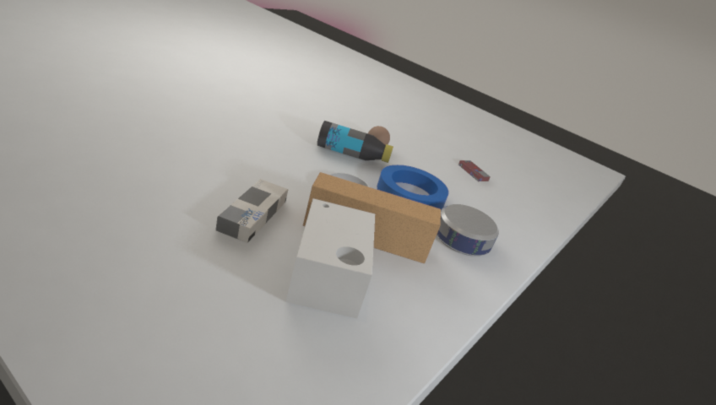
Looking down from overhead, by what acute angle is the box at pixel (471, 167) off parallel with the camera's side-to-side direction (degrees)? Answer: 64°.
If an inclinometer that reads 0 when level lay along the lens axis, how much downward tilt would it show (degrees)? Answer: 29°.
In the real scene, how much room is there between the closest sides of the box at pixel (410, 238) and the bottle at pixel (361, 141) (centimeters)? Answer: 19 centimetres.
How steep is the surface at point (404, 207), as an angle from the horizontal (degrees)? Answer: 0°.
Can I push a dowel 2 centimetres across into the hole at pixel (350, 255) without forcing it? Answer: Yes.
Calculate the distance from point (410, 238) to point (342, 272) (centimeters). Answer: 15 centimetres.
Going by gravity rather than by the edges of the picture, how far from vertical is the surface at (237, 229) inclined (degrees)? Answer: 1°.
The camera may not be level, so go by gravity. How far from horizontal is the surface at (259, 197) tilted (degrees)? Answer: 0°.
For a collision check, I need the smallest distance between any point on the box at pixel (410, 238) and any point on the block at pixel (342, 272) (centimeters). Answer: 2 centimetres.
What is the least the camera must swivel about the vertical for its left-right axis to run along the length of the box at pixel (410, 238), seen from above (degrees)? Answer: 10°.
